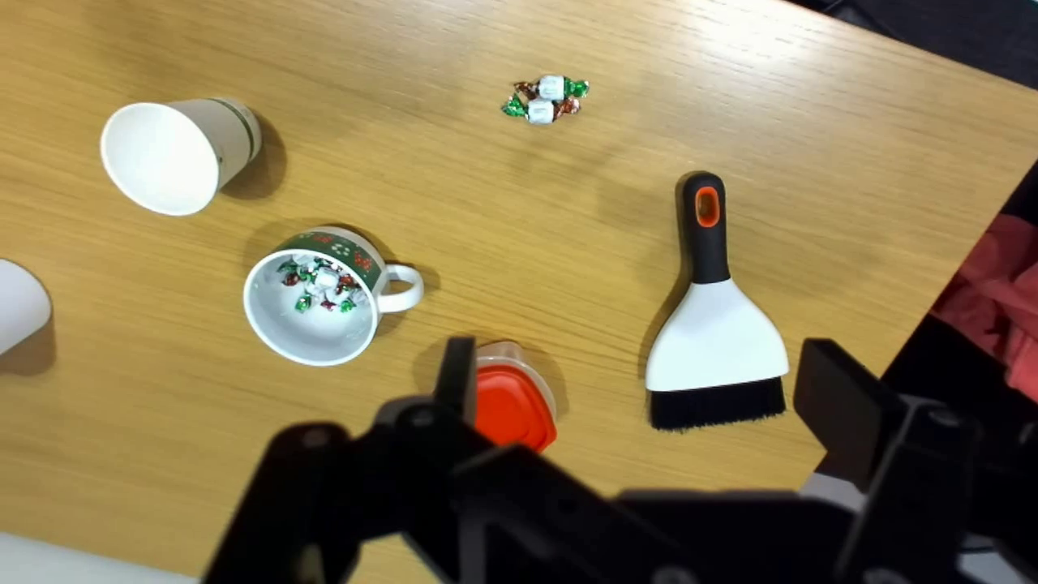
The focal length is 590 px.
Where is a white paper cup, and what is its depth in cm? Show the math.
Pixel: (182, 153)
Edge pixels: (177, 101), (185, 216)
Size in the image = sqrt((185 - 177)^2 + (216 - 101)^2) = 115 px
Physical size: about 8.8 cm
Depth = focal length * physical size / size in the image = 590 * 8.8 / 115 = 45.1 cm
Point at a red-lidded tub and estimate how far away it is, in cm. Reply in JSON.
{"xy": [513, 410], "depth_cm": 58.6}
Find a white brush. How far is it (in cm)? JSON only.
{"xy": [718, 341], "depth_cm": 60.0}
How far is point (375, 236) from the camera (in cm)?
59.4
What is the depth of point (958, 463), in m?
0.09
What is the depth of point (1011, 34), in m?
1.26
